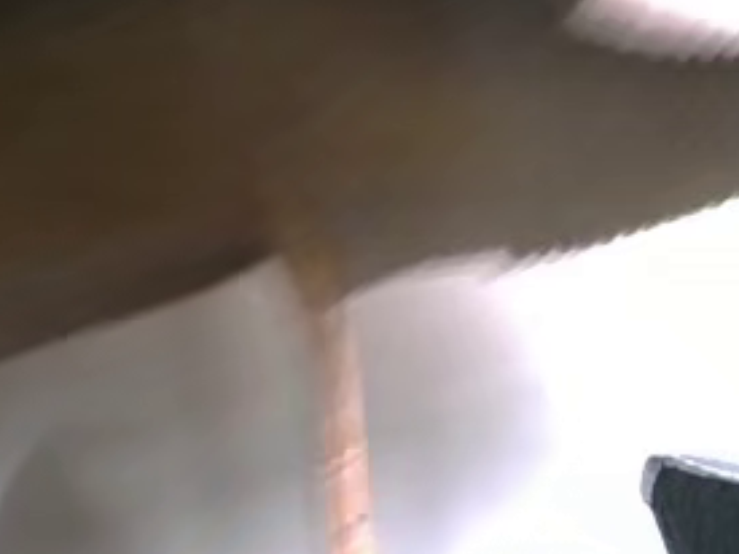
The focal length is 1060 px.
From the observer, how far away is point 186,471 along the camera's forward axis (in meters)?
0.12

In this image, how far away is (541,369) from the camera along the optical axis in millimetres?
129

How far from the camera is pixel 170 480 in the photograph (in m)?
0.12

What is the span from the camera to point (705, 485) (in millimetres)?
96

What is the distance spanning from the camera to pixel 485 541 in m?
0.12
